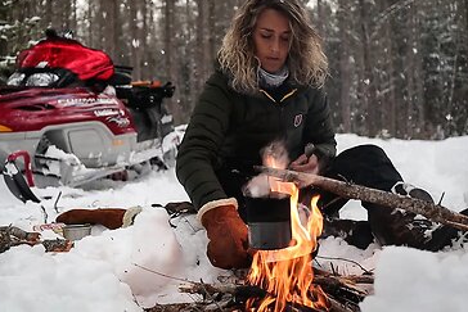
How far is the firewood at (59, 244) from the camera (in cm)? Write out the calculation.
Opposite edges: (41, 243), (73, 243)
Actual span ≈ 14.9 cm
Span in the image = 73 − 41 = 32 px
Focal length ≈ 540 px
Depth = focal length × actual span ÷ span in the image = 540 × 14.9 ÷ 32 = 251.4 cm
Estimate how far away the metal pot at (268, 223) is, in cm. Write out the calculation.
Opposite edges: (268, 197), (268, 249)
Actual span ≈ 19.4 cm
Span in the image = 249 − 197 = 52 px
Depth = focal length × actual span ÷ span in the image = 540 × 19.4 ÷ 52 = 201.5 cm
